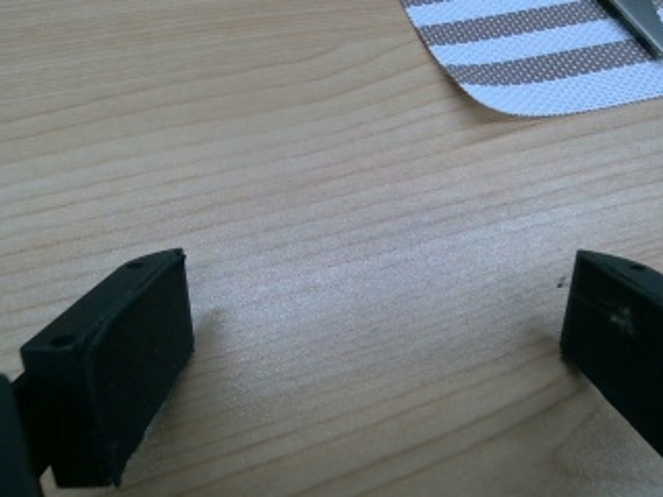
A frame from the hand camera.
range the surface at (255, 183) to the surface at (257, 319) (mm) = 39
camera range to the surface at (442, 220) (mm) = 116
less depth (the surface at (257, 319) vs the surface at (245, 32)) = surface at (257, 319)
